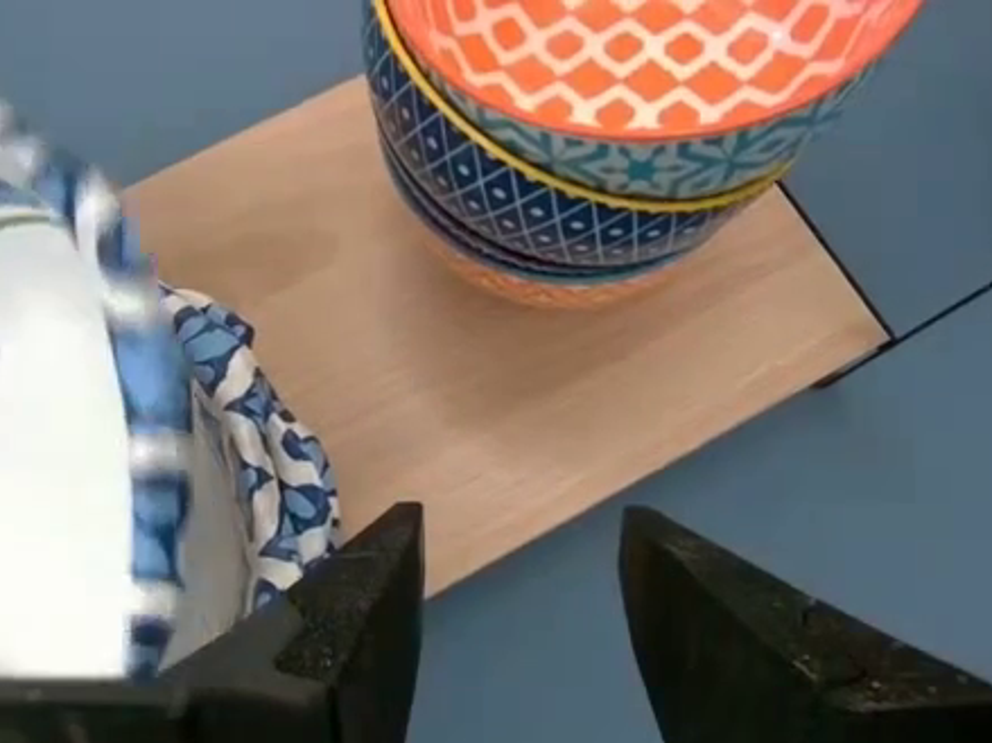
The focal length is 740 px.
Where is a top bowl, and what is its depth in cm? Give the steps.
Position in the image: (599, 68)
Endpoints: (430, 70), (859, 70)
Apparent size = 859 - 430 = 429 px
Physical size ~ 8.3 cm
Distance from the camera = focal length * physical size / apparent size = 740 * 8.3 / 429 = 14.3 cm
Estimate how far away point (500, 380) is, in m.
0.268
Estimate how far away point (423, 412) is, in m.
0.268
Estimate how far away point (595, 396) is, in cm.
26.4
